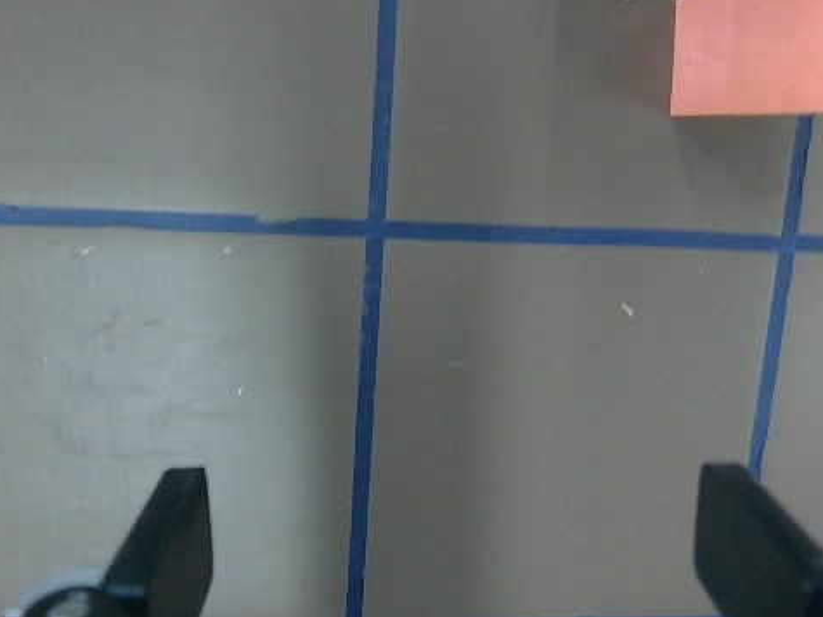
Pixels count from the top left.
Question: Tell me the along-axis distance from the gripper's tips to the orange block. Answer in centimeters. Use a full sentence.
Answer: The forward offset of the orange block from the gripper's fingertips along the tool axis is 25.6 centimeters.

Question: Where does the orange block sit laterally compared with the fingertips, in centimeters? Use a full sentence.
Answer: Seen from the wrist camera, the orange block is offset from the fingertips by 15.6 centimeters to the right.

